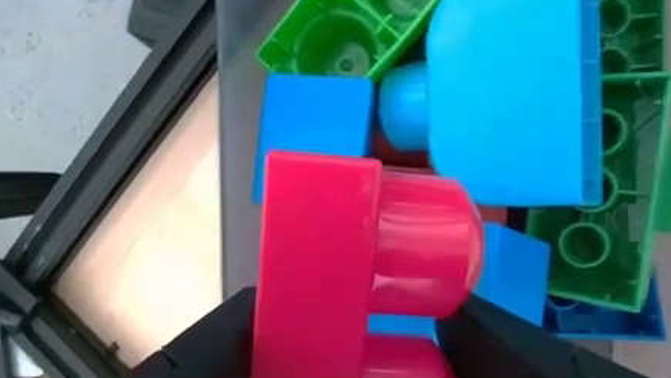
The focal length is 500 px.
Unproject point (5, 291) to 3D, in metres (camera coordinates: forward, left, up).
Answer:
(0.212, 0.150, -0.046)

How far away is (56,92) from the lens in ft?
3.823

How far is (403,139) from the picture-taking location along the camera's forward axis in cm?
14.4

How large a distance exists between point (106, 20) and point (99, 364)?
1108 millimetres

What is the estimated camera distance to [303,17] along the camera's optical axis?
0.481 feet

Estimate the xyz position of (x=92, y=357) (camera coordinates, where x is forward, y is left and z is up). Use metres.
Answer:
(0.223, 0.115, -0.080)

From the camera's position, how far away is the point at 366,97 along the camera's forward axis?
0.139 m

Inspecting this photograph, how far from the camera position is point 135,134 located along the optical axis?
209 mm

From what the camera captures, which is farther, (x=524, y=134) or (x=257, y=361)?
(x=524, y=134)

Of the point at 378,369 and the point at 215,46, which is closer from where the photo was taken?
the point at 378,369

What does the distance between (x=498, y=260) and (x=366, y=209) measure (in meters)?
0.067

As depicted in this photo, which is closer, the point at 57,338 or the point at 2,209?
the point at 57,338

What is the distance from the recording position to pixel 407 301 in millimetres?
83

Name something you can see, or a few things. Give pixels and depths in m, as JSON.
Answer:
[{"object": "red block", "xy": [360, 317], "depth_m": 0.077}]

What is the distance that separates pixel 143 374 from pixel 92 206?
0.589 ft

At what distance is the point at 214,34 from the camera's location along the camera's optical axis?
0.200 metres

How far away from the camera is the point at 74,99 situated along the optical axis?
115.7 cm

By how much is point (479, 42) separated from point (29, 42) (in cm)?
134.4
